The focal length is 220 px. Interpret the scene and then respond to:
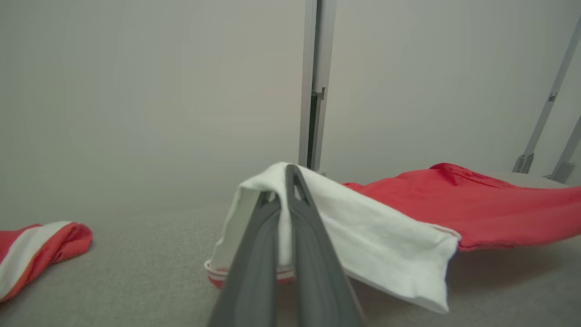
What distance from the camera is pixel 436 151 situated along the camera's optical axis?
0.803 metres

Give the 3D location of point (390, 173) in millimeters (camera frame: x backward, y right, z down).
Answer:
(-790, 358, 3)

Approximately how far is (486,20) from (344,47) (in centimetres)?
47.5

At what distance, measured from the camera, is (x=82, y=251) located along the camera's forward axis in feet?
0.808

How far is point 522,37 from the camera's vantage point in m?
0.684

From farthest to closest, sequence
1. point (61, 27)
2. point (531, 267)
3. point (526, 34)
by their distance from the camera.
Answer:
point (526, 34) > point (61, 27) > point (531, 267)

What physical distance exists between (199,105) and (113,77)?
0.179m

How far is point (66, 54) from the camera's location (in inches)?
16.25

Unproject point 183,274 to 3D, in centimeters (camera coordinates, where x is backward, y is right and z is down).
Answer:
(-22.1, -11.1, 10.4)

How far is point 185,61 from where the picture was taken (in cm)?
48.3

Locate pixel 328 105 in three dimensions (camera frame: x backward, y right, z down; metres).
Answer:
(-0.631, 0.106, -0.196)

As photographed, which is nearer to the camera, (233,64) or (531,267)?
(531,267)

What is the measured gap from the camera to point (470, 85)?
716 millimetres

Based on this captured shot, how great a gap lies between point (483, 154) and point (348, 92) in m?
0.684

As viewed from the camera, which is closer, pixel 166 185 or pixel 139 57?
pixel 139 57

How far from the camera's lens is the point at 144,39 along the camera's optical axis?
44.4 cm

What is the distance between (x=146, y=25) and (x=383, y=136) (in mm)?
693

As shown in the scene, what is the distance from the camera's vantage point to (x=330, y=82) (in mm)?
604

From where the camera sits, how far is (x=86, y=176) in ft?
1.694

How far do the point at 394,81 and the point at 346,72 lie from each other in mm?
162

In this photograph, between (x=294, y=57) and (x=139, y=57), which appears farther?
(x=294, y=57)

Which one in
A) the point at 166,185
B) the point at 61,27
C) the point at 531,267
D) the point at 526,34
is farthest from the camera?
the point at 526,34

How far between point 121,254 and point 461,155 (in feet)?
3.503
